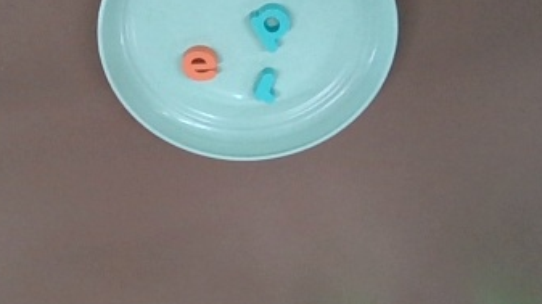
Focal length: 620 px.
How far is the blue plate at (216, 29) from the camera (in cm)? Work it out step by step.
True span ≈ 19.8 cm
Endpoints: (98, 29), (396, 29)
Span in pixels = 396 − 98 = 298 px
Distance = focal length × true span ÷ span in pixels = 620 × 19.8 ÷ 298 = 41.2 cm
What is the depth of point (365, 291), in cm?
60.0
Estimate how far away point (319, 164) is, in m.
0.51
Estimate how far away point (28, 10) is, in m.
0.43
